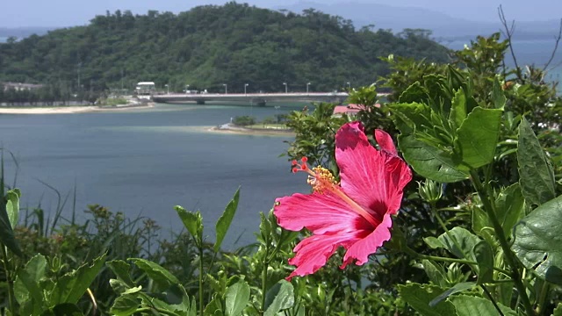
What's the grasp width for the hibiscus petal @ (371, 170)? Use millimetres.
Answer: 51 mm
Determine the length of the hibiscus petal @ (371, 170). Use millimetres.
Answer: 80 mm
